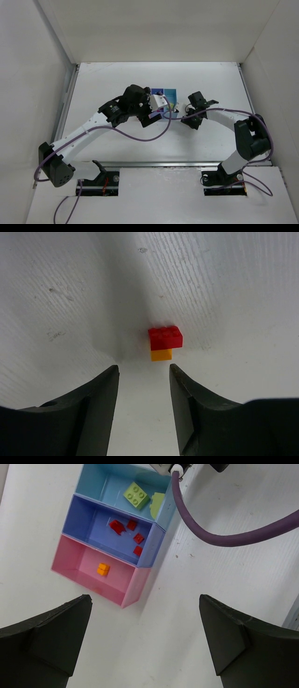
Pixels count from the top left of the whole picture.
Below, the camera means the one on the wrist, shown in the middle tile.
What's the distance to the red lego at (x=165, y=337) from the camera position? A rough figure will do.
=> 13cm
From the red lego at (x=165, y=337), how far is the point at (x=145, y=273)? A rough figure will do.
=> 5cm
If I drew a straight line from the orange-yellow lego at (x=161, y=354) to the point at (x=126, y=289), how long would it be? A rough figure will do.
=> 5cm
What's the range from the camera to the orange-yellow lego at (x=161, y=354)? A rough figure will do.
=> 14cm
What's the camera depth reading for the point at (x=126, y=289)? A rough figure will do.
=> 13cm
Between the point at (x=145, y=273) and the point at (x=277, y=314), which is further from where the shot was taken?
=> the point at (x=277, y=314)
Which has more distance from the camera: the point at (x=33, y=269) or the point at (x=86, y=377)?
=> the point at (x=86, y=377)
